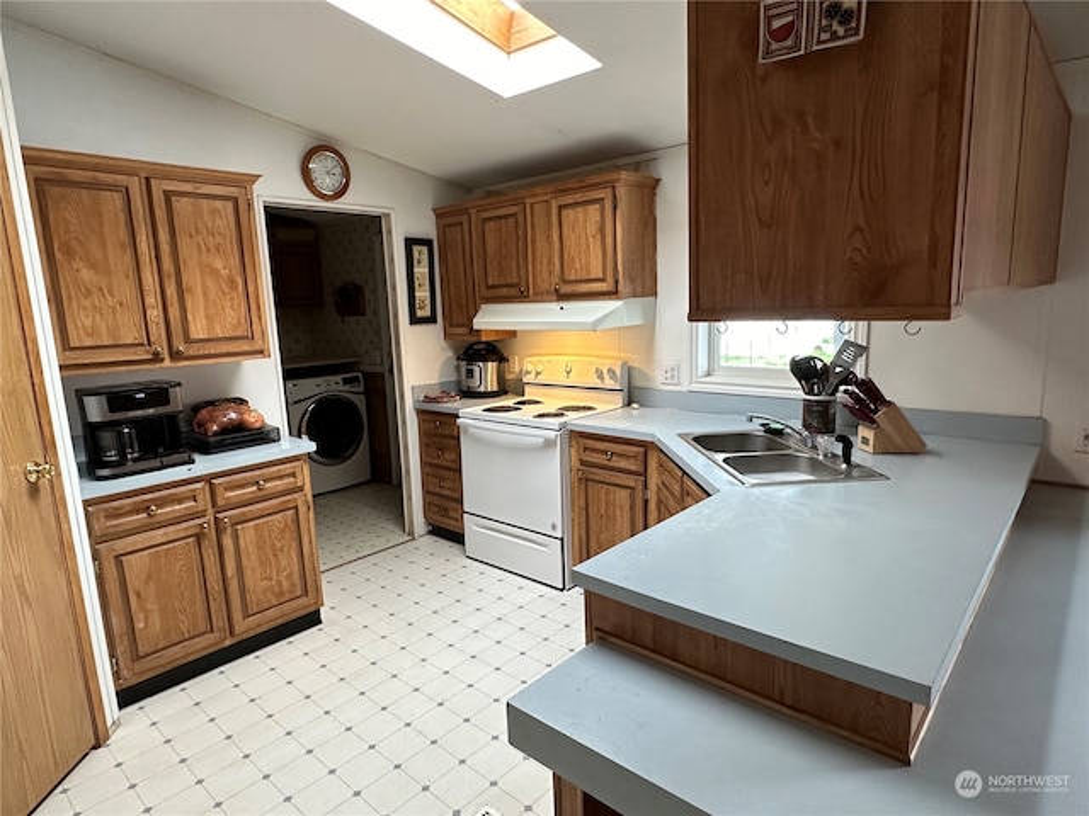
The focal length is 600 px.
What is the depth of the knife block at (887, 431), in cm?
208.2
